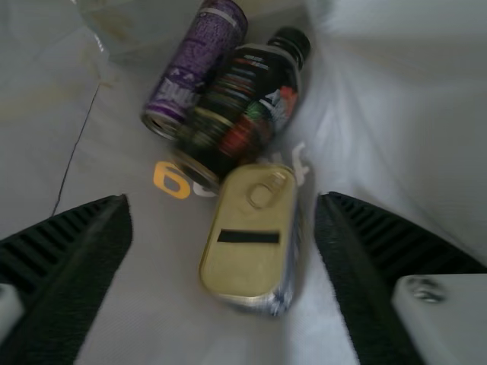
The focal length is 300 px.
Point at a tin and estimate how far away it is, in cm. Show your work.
Position in the image: (249, 258)
Edges: (209, 232), (298, 243)
Size in the image = √((298 - 209)² + (243 - 232)²) = 90 px
Actual size ≈ 6.7 cm
Distance = focal length × actual size / size in the image = 300 × 6.7 / 90 = 22.3 cm
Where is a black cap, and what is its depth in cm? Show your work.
Position in the image: (288, 38)
Edges: (277, 32), (308, 56)
Size in the image = √((308 - 277)² + (56 - 32)²) = 39 px
Actual size ≈ 3.7 cm
Distance = focal length × actual size / size in the image = 300 × 3.7 / 39 = 28.5 cm
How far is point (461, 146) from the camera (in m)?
0.252
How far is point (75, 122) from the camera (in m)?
0.348
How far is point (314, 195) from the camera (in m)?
0.261
